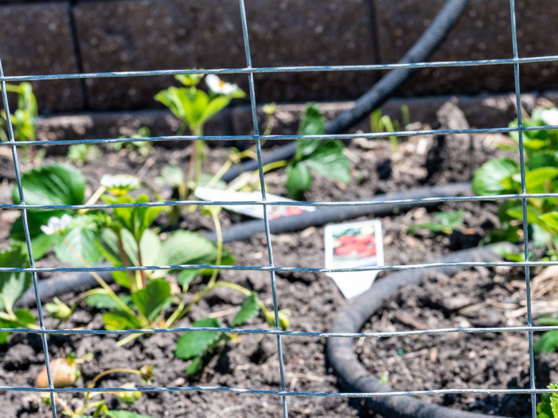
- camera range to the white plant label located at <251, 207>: 148 cm
